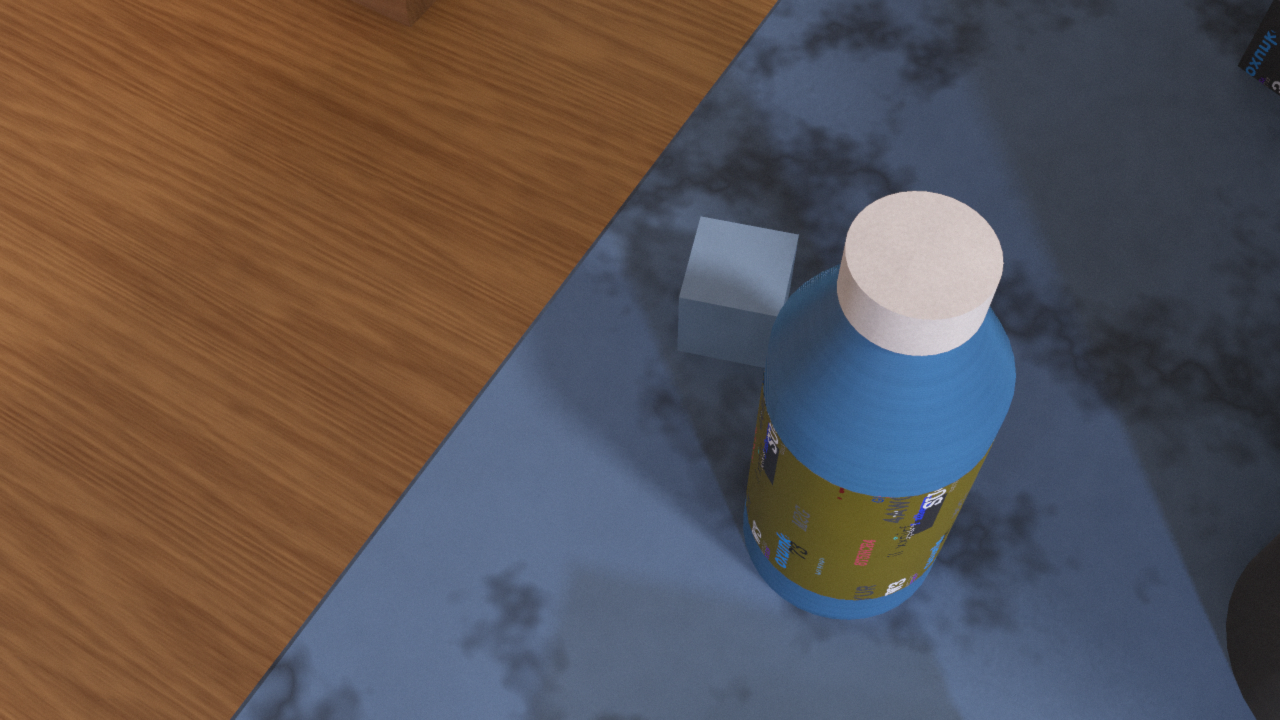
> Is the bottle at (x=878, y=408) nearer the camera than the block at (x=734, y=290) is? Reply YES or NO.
YES
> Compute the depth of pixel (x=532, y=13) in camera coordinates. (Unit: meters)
Maybe 1.457 m.
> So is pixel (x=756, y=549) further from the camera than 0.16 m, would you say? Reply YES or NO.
YES
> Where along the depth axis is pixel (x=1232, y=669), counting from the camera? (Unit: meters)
Roughly 0.342 m from the viewpoint.
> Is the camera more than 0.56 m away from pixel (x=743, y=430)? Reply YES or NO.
NO
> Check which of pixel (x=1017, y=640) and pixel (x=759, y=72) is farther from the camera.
Pixel (x=759, y=72) sits farther back.
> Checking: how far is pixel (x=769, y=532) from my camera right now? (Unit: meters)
About 0.330 m.
